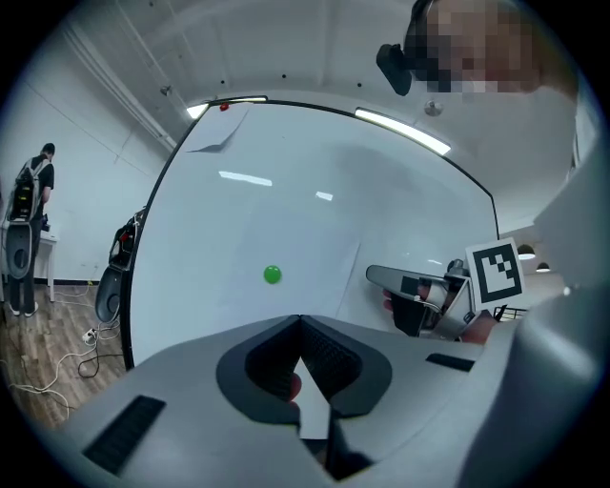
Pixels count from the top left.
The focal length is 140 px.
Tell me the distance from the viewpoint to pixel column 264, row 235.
25.4cm

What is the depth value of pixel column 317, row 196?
26.9cm

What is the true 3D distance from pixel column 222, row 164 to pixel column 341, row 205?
27.7cm

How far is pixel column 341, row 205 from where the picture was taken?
26.8cm

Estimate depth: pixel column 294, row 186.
27.0cm

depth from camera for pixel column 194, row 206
25.7cm

